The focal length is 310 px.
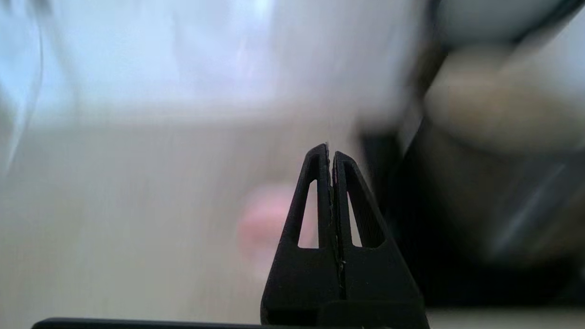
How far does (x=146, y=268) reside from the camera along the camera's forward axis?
18.65 inches

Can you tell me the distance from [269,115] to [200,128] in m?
0.17

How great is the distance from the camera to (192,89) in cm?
76.8

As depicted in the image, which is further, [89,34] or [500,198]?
[89,34]

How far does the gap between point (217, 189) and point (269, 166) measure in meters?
0.12

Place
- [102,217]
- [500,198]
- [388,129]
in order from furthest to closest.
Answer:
[388,129], [102,217], [500,198]

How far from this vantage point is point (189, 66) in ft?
2.40

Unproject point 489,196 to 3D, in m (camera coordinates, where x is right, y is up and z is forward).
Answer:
(0.270, -0.044, 0.415)

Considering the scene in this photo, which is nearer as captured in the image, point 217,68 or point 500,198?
point 500,198

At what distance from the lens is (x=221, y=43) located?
69.5 centimetres

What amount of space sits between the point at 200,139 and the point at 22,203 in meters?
0.36

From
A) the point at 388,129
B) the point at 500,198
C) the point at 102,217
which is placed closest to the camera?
the point at 500,198

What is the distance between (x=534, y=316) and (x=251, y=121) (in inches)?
25.50

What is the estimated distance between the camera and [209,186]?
1.974 feet

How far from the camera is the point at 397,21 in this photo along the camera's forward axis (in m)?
0.66

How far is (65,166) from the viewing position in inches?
26.52

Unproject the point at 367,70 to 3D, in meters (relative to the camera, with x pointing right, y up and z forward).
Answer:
(0.177, 0.222, 0.731)

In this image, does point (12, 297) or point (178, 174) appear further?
point (178, 174)

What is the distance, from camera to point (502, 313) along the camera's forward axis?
0.39m

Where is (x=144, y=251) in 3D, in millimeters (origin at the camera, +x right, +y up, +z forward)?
(-240, -140, 498)

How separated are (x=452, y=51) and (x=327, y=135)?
11.78 inches

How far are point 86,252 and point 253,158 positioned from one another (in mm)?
339

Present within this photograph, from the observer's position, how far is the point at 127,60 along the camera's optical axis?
724mm
